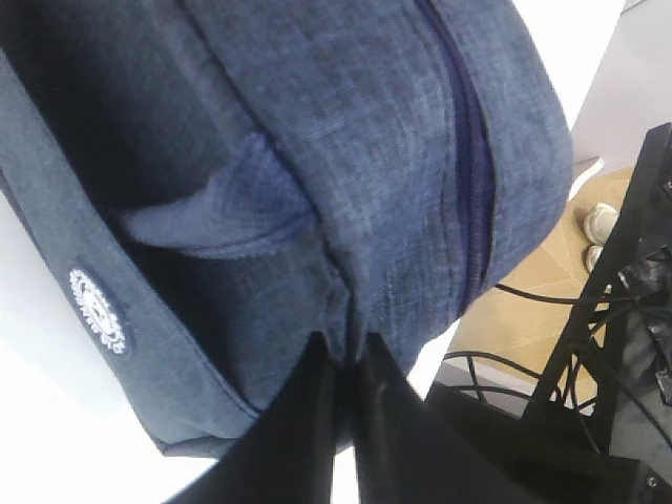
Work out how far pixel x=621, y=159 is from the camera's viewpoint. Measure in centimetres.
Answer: 166.3
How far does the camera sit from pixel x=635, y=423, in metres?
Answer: 0.522
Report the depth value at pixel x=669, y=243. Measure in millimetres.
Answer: 507
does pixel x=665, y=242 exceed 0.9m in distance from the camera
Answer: nope
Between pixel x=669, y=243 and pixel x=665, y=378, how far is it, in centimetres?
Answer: 14.0
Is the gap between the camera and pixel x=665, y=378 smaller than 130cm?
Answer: yep
